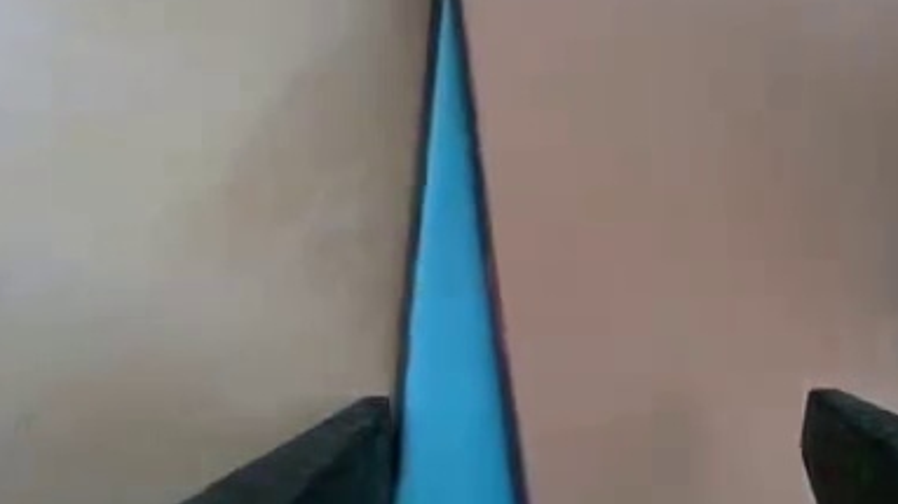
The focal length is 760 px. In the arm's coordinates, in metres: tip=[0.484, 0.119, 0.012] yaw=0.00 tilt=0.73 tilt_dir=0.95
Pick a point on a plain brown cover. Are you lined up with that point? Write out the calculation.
Plain brown cover: at (739, 41)
Going straight down, the gripper lands at: (550, 442)
Offset right in the picture ≈ 0.043 m
Offset up in the picture ≈ 0.084 m
Picture right, in the arm's axes = (cos(yaw), sin(yaw)) = (cos(0.00), sin(0.00)) = (1.000, 0.000)
Picture up, in the arm's axes = (-sin(yaw), cos(yaw)) = (0.000, 1.000)
Move = offset right × picture right + offset up × picture up = 0.043 × (1.000, 0.000) + 0.084 × (0.000, 1.000) = (0.043, 0.084) m
Target = tip + move = (0.484, 0.119) + (0.043, 0.084) = (0.527, 0.203) m
Distance to move = √(0.043² + 0.084²) = 0.094 m
Lined up (within 0.02 m)? 0.094 ≥ 0.02, so no
